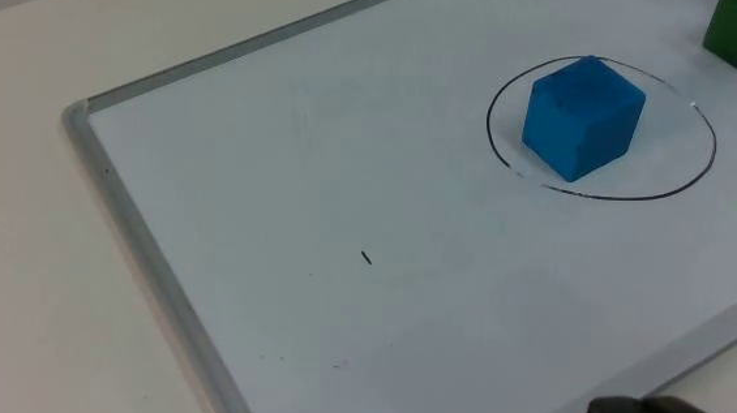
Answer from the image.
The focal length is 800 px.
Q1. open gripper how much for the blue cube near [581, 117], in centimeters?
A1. My estimate is 7 cm.

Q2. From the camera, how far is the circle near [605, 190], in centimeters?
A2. The circle near [605, 190] sits about 51 cm away.

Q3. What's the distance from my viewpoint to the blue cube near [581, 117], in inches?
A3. 19 in, roughly.

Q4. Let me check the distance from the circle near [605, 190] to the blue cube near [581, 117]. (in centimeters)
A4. Around 6 cm.

